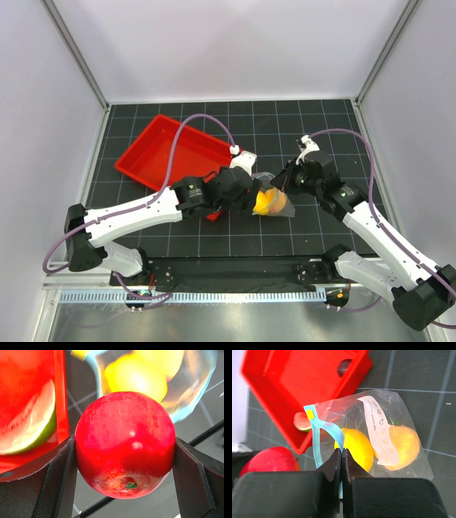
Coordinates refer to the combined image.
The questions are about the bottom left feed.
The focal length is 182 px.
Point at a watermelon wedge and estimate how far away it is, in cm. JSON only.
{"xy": [24, 422], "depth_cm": 28.6}
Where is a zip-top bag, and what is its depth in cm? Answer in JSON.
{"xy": [185, 376], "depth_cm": 34.9}
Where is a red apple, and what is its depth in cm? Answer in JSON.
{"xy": [125, 427], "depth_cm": 11.0}
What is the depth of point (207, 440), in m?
0.370
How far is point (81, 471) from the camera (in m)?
0.125
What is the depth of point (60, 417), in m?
0.248
